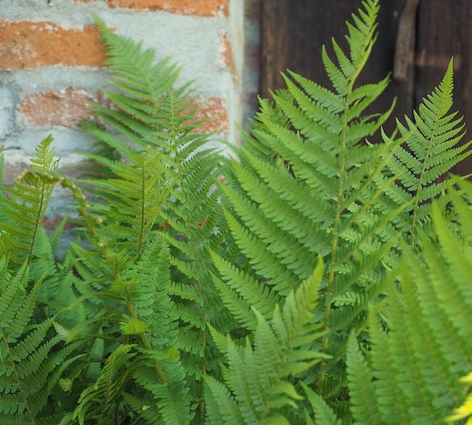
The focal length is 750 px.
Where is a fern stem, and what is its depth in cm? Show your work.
Location: (193, 258)
Opposite edges: (173, 97), (204, 416)
Size in the image = √((204 - 173)² + (416 - 97)²) = 321 px
Real size ≈ 36.9 cm
Depth = focal length · real size / size in the image = 750 · 36.9 / 321 = 86.2 cm
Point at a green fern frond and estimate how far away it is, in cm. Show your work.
Location: (269, 360)
Opposite edges: (231, 416), (322, 265)
Size in the image = √((322 - 231)² + (416 - 265)²) = 176 px
Real size ≈ 15.7 cm
Depth = focal length · real size / size in the image = 750 · 15.7 / 176 = 66.9 cm
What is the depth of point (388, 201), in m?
0.86
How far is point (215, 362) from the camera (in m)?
0.82
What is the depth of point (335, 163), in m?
0.73
